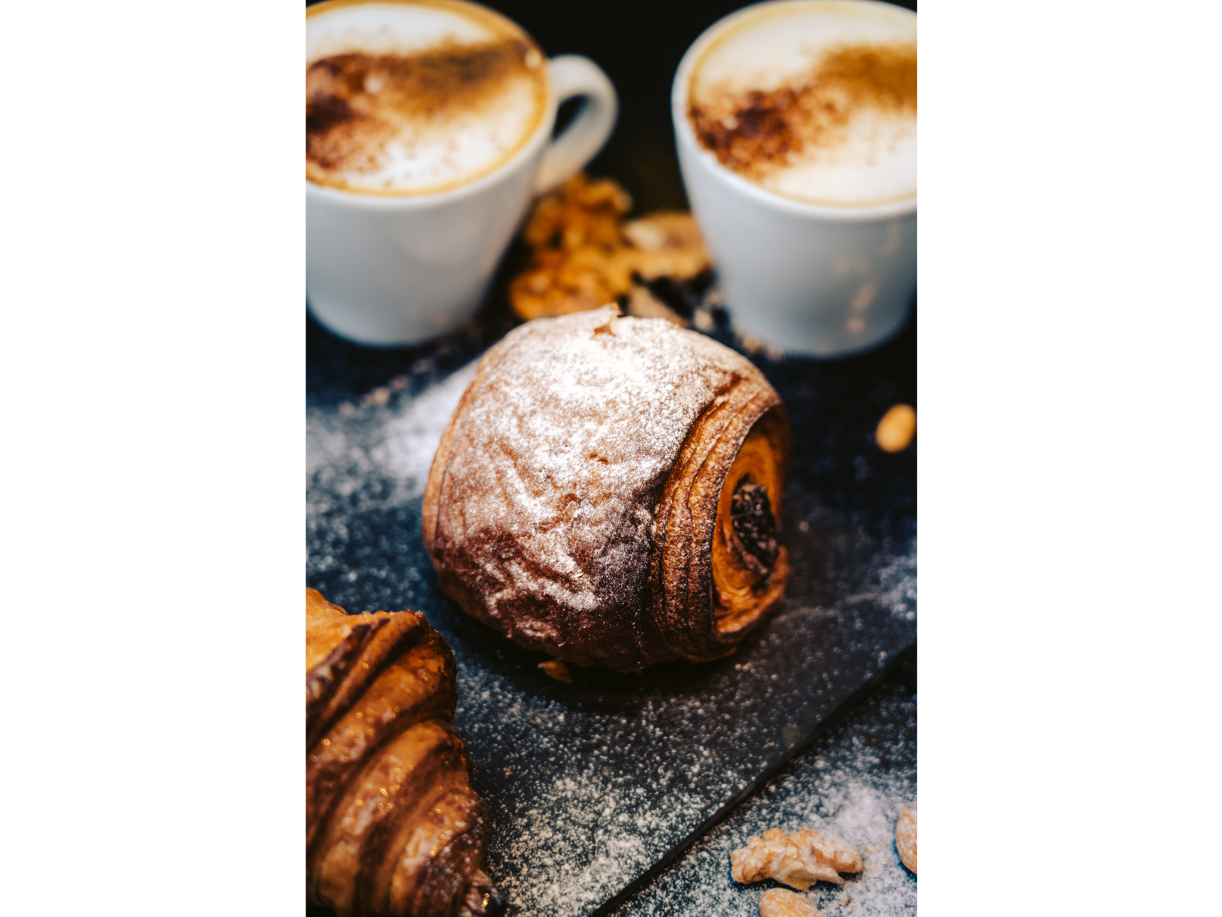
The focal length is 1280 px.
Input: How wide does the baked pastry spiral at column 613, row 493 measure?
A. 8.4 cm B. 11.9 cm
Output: A.
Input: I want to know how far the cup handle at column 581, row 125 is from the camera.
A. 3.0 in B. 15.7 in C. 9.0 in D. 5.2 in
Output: B.
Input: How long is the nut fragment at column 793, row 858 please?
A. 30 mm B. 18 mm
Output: A.
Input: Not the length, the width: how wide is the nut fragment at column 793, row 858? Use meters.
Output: 0.013 m
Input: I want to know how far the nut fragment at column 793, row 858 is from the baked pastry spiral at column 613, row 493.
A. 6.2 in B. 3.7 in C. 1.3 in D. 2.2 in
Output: B.
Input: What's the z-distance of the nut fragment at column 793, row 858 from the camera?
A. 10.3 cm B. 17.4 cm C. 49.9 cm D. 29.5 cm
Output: D.
